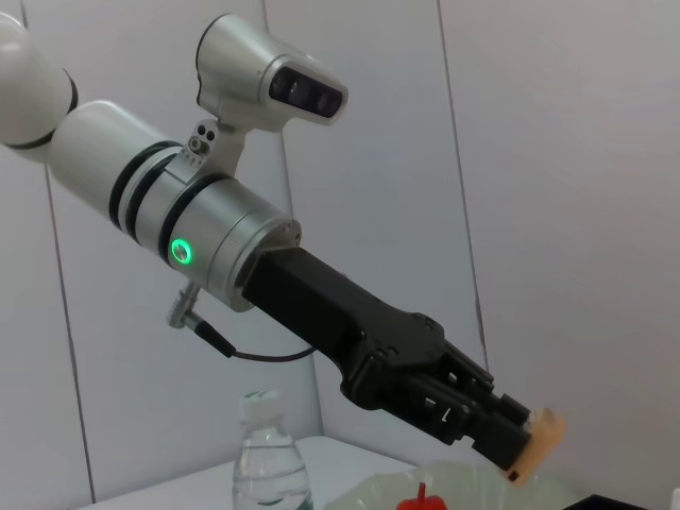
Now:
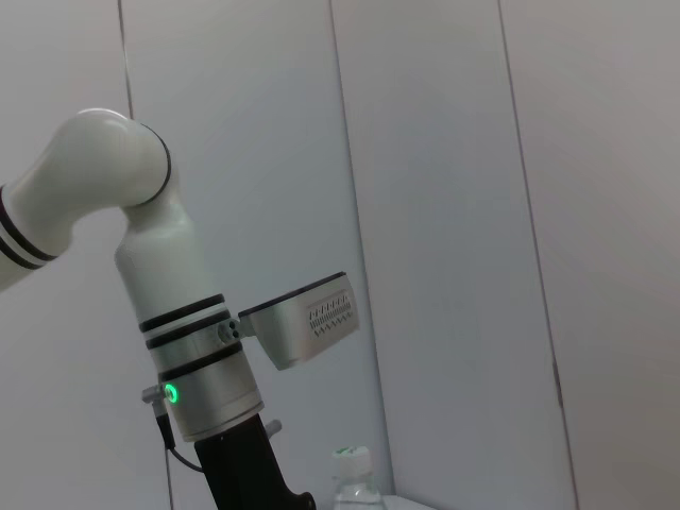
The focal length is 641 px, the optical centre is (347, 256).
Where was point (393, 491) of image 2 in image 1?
[322, 433]
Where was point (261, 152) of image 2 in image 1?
[177, 81]
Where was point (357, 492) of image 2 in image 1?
[268, 436]
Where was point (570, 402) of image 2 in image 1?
[491, 339]
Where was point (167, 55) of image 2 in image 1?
out of view
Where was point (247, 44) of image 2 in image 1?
out of view
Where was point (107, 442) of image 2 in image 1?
[12, 392]
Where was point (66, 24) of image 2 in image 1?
out of view
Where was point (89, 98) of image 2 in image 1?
out of view
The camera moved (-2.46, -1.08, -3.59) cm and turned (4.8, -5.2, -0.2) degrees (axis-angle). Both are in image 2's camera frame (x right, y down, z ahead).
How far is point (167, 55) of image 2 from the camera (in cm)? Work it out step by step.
Match in image 1: out of view, so can't triangulate
Depth ≈ 96.5 cm
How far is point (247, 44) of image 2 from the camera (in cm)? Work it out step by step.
Match in image 1: out of view, so can't triangulate
Depth ≈ 103.1 cm
